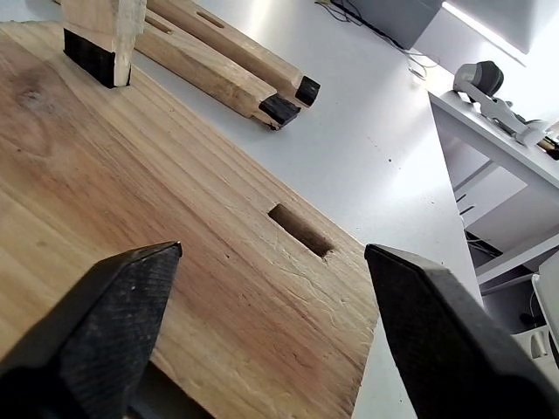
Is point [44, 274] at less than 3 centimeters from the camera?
No.
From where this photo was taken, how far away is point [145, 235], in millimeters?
Approx. 103 millimeters.
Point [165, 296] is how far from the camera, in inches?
Approx. 3.3 inches.
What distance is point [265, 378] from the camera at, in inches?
Approx. 3.5 inches.
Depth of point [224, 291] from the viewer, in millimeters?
Approx. 101 millimeters.
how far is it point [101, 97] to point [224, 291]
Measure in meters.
Approx. 0.122 meters.
